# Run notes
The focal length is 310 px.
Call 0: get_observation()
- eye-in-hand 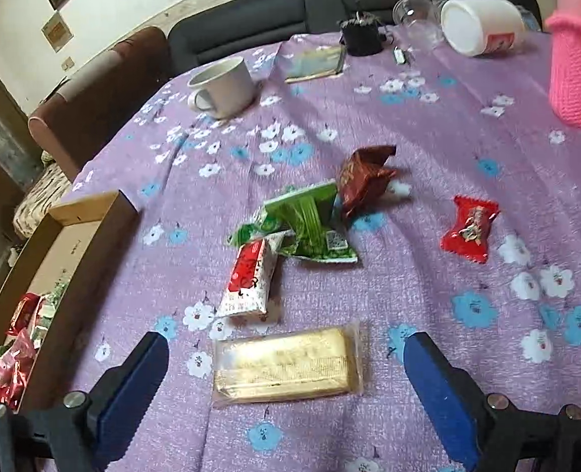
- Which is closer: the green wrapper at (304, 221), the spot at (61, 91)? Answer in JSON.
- {"result": "green wrapper at (304, 221)"}
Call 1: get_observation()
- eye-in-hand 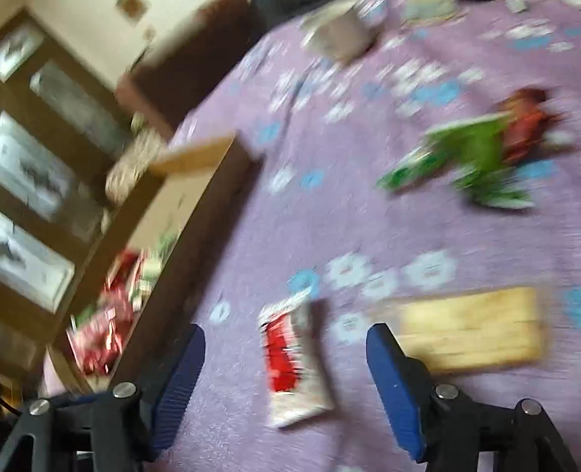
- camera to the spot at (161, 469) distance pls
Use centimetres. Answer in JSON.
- {"result_cm": 15.9}
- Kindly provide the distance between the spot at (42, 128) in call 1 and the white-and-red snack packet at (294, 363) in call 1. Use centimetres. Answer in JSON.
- {"result_cm": 334.0}
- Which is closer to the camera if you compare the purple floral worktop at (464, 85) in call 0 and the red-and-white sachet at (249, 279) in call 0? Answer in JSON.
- {"result": "red-and-white sachet"}
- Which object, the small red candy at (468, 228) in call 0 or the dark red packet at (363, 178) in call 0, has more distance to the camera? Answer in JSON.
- {"result": "dark red packet"}
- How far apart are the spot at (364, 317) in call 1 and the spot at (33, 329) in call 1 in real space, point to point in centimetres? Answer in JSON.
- {"result_cm": 331.9}
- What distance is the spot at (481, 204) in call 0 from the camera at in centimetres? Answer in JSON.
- {"result_cm": 17.1}
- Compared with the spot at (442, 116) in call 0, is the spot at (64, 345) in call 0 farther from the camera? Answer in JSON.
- {"result": false}
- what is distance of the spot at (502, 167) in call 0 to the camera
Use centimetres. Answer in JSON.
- {"result_cm": 19.9}
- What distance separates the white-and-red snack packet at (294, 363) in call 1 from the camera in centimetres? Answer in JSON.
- {"result_cm": 15.0}
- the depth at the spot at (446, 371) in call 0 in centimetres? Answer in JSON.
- {"result_cm": 7.8}
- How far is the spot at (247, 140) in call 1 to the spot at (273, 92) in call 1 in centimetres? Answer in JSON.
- {"result_cm": 10.1}
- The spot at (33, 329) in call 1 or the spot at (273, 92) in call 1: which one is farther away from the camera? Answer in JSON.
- {"result": "spot at (33, 329) in call 1"}
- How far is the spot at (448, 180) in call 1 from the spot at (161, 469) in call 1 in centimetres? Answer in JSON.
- {"result_cm": 27.5}
